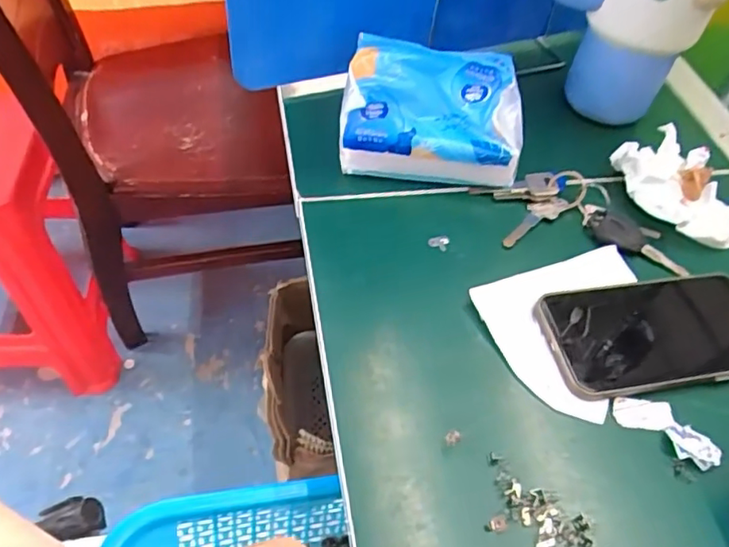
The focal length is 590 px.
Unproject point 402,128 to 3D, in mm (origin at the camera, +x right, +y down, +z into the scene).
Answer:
(29, -112, 455)

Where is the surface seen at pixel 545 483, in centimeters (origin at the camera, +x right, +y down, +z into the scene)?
(10.3, 12.0, 33.4)

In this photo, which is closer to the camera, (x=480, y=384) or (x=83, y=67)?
(x=480, y=384)

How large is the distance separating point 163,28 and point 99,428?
2.389 feet

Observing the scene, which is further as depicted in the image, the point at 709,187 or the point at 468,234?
the point at 709,187

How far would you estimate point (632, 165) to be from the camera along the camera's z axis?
480 millimetres

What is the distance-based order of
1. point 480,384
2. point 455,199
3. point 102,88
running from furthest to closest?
point 102,88 > point 455,199 > point 480,384

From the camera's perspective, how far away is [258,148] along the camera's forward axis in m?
0.926

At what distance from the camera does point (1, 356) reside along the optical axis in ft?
3.291

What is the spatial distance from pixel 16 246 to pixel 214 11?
0.514m

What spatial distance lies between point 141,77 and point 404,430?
35.74 inches

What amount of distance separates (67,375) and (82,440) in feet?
0.388

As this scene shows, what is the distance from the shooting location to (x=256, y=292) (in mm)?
1296

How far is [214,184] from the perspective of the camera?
2.929 ft

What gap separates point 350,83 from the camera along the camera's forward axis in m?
0.434

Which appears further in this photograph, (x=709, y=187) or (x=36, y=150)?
(x=36, y=150)

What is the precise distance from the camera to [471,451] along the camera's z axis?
0.342 meters

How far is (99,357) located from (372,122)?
2.644 ft

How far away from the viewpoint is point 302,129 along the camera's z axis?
0.536 metres

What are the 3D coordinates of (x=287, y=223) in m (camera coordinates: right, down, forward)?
(-0.166, -0.108, 1.273)

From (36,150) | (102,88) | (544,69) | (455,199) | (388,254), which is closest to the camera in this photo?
(388,254)

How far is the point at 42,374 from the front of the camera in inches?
44.45

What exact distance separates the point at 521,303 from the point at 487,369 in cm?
6.0
